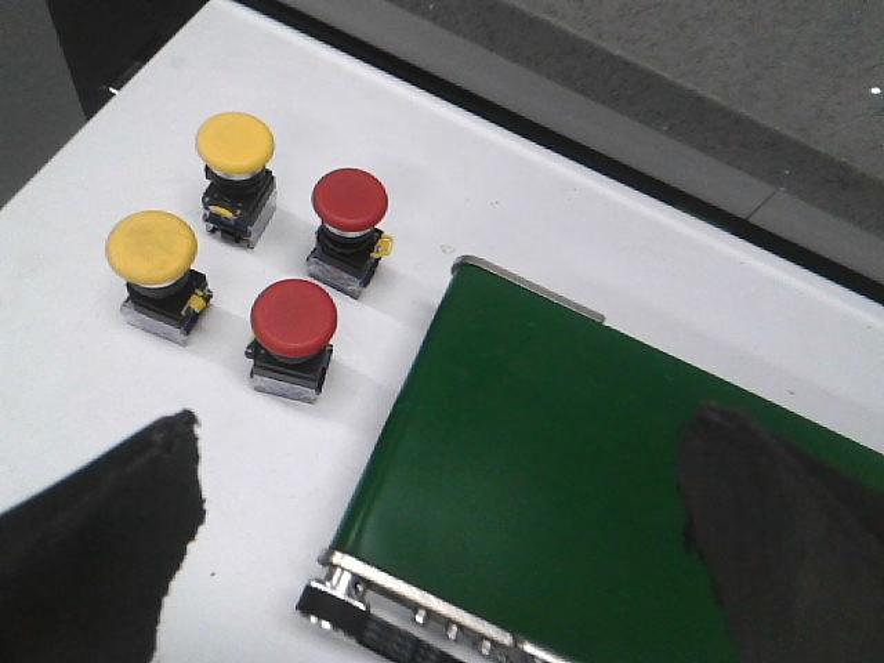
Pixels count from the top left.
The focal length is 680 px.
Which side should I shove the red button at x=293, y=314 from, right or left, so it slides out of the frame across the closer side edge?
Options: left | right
right
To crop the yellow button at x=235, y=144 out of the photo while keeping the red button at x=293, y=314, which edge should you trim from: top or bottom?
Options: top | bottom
top
